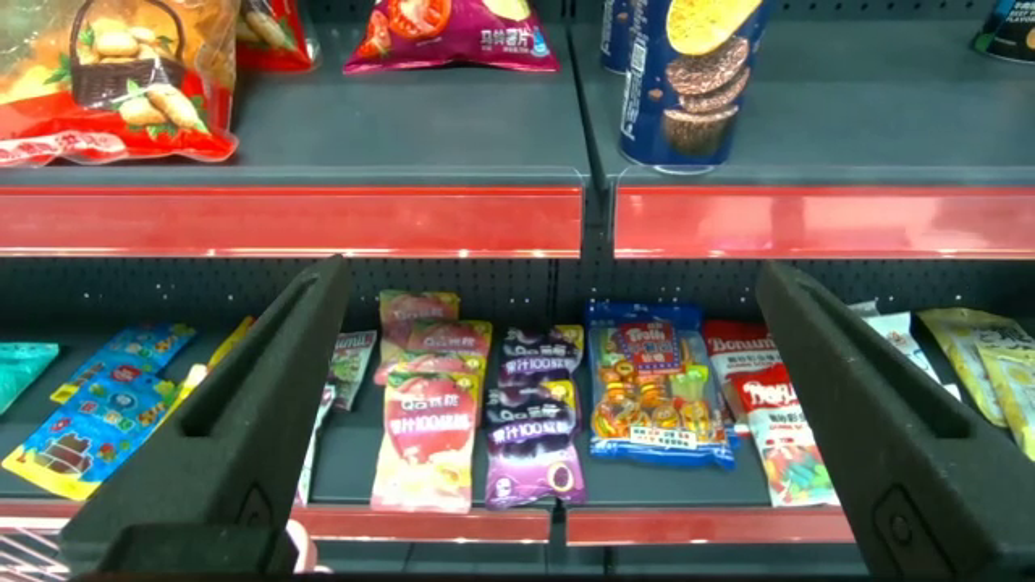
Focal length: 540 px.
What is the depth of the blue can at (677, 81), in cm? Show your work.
True span ≈ 5.9 cm
Opposite edges: (628, 76), (742, 89)
Apparent span = √((742 − 628)² + (89 − 76)²) = 115 px
Depth = focal length × true span / apparent span = 540 × 5.9 / 115 = 27.7 cm
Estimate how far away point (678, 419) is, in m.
0.613
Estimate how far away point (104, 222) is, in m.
0.313
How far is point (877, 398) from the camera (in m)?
0.084
